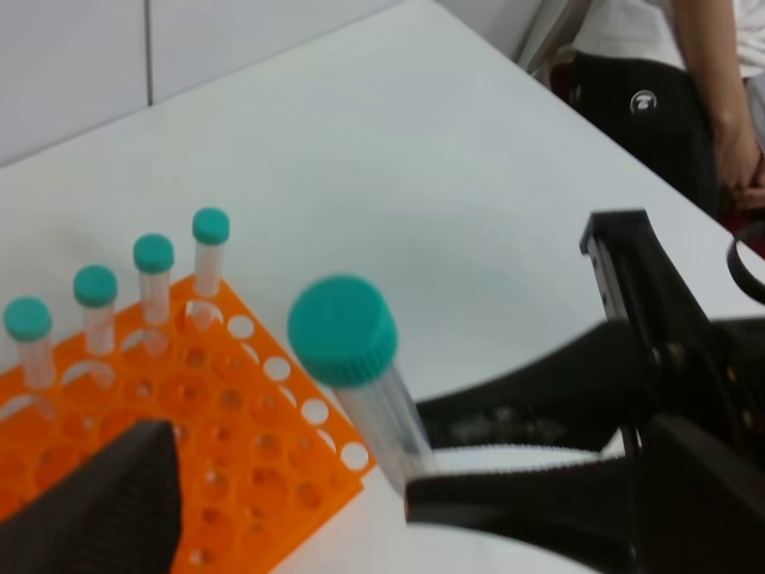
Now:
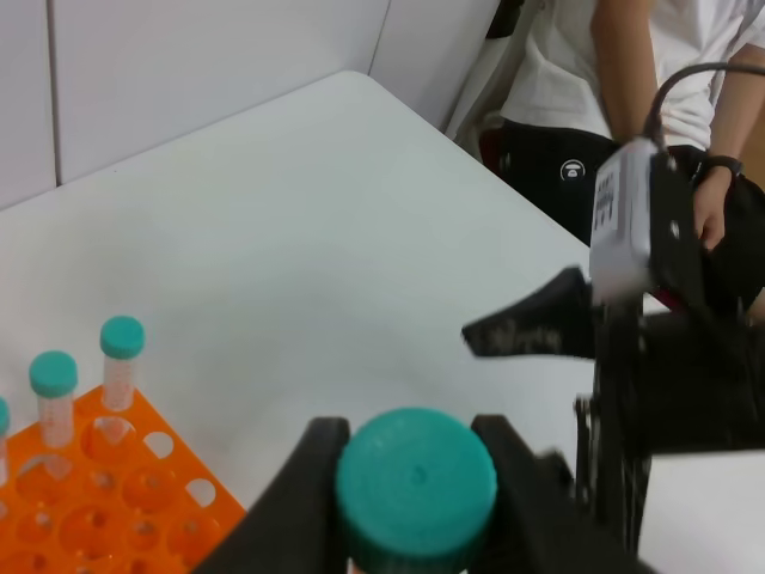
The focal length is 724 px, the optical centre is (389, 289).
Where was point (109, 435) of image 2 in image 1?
[198, 323]
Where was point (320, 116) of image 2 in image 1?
[390, 43]
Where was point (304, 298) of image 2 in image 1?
[371, 212]
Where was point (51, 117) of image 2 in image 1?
[146, 38]
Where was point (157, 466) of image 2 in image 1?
[240, 348]
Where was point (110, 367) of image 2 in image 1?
[200, 254]
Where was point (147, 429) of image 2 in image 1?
[231, 313]
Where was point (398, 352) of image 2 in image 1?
[458, 263]
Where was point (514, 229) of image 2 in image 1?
[577, 152]
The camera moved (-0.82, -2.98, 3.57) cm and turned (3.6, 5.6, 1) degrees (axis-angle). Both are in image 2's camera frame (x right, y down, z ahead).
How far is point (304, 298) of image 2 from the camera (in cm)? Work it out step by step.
Match in image 1: (371, 212)
Lens distortion: small
With the camera's turn undone = (371, 212) rotated by (-3.6, -5.6, -1) degrees = (299, 258)
Disparity in y = 258 - 298 = -40 px
Pixels from centre = 258 - 289 = -31 px
Depth = (focal length · move down - pixels from centre · move ahead) / disparity = (724 · (-2.98) - (-31) · 3.57) / (-40) = (-2157.52 - (-110.67)) / (-40) = -2046.85 / (-40) = 51.2 cm
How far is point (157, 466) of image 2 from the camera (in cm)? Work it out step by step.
Match in image 1: (240, 348)
Lens distortion: small
With the camera's turn undone = (240, 348) rotated by (-3.6, -5.6, -1) degrees = (165, 400)
Disparity in y = 400 - 466 = -66 px
Pixels from centre = 400 - 289 = 111 px
Depth = (focal length · move down - pixels from centre · move ahead) / disparity = (724 · (-2.98) - 111 · 3.57) / (-66) = (-2157.52 - 396.27) / (-66) = -2553.79 / (-66) = 38.7 cm
